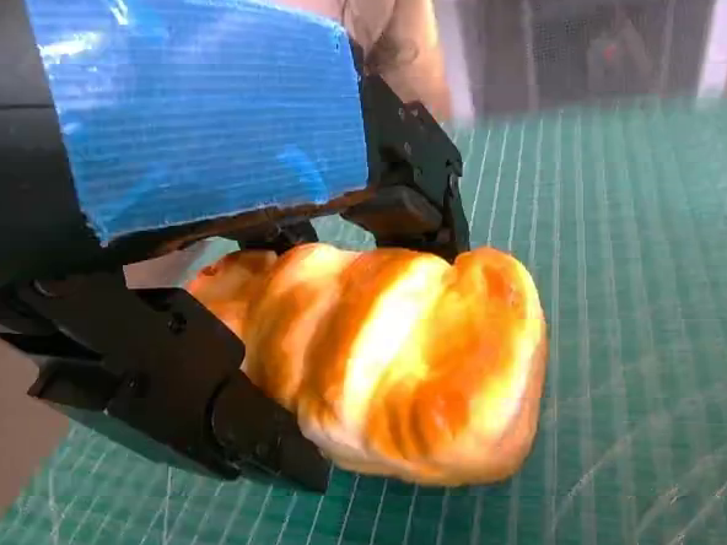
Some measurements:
Prompt: Of the spot at pixel <714, 190> and the spot at pixel <599, 335>, which sits deeper in the scene? Tell me briefly.
Response: The spot at pixel <714, 190>, by depth.

Prompt: How long would a straight line from the spot at pixel <657, 232> to the spot at pixel <714, 190> be? Answer in inches. Tell me briefly.
Response: About 1.3 inches.

Prompt: Of the two, the spot at pixel <493, 161> and the spot at pixel <683, 537>, which is closest to the camera? Tell me briefly.
Response: Closer: the spot at pixel <683, 537>

